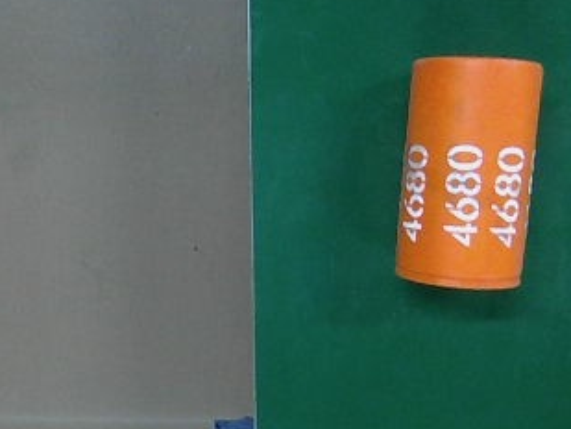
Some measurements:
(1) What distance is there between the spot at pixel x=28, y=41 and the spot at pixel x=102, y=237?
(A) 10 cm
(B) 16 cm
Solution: A
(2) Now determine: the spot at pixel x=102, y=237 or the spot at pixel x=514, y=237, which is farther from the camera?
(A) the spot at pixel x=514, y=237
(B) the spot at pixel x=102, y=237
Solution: B
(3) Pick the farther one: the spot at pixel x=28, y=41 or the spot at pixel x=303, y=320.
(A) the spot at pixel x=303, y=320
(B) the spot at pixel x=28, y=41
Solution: B
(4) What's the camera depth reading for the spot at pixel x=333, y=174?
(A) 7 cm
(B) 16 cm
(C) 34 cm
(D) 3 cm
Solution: C
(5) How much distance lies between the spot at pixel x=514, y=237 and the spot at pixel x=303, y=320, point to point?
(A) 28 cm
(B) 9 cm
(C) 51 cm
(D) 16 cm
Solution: B
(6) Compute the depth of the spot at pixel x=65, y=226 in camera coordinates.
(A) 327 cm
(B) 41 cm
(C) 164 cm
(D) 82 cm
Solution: B
